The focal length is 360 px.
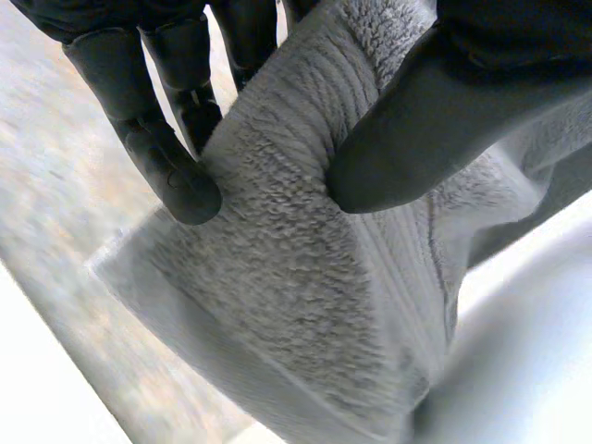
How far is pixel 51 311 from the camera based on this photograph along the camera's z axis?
0.506m

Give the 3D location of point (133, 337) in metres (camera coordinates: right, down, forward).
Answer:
(-0.235, 0.161, 0.519)

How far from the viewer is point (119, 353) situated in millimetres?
517

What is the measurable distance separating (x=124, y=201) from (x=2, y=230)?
0.543ft

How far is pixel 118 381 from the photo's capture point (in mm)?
516

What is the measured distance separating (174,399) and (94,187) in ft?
1.069

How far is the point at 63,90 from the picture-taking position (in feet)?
1.647

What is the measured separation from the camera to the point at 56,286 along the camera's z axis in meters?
0.507

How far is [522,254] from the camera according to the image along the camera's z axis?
0.511 meters

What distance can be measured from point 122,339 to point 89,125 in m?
0.309

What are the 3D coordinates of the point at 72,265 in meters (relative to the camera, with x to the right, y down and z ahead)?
(-0.317, 0.058, 0.510)

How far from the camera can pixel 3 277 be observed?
48.9 cm

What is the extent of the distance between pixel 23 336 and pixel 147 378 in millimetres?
167

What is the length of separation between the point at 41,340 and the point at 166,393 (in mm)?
181

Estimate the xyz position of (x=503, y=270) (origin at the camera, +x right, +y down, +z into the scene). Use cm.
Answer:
(28.9, 6.4, 50.4)

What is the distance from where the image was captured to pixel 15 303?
474 millimetres

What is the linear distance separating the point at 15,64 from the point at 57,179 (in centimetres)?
16.4

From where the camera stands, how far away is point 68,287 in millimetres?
509
